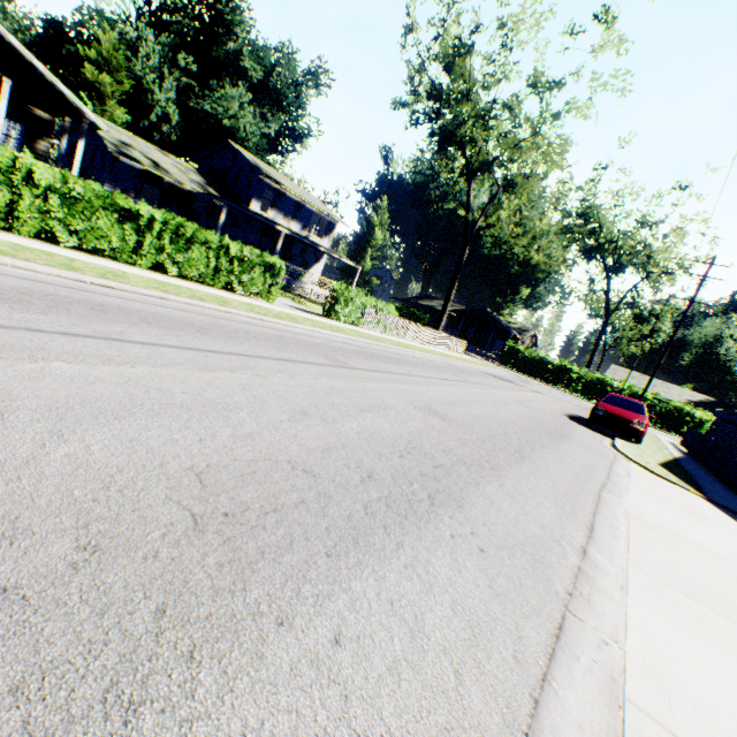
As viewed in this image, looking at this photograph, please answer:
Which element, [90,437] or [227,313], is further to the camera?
[227,313]

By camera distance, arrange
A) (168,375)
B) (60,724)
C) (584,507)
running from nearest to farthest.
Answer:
(60,724) → (168,375) → (584,507)

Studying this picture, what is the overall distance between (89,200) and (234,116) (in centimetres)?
3699

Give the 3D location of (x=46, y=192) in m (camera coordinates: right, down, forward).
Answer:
(-7.59, -4.14, 8.70)

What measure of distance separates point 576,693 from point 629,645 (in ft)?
2.82

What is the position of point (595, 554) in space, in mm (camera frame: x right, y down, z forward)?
(2243, 1834, 3635)

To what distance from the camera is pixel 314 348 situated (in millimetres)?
9164

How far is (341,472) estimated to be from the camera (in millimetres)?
3354

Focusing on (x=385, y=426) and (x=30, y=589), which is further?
(x=385, y=426)

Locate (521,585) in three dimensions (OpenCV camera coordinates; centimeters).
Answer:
(110, 157, 266)

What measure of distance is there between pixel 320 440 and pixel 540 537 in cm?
235

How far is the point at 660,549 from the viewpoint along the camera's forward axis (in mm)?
4359

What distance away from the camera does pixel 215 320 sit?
801 cm

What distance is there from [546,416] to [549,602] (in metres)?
11.7

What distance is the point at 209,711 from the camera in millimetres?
1296

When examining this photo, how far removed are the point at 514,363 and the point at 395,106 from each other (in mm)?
29895

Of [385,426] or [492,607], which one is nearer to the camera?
[492,607]

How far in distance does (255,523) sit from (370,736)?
1.23 meters

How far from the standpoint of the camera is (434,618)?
208 cm

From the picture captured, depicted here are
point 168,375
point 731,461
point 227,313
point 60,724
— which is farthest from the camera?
point 731,461

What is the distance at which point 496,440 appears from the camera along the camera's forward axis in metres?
6.78

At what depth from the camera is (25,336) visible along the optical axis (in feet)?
12.1

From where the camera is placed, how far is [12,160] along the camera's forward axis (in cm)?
812
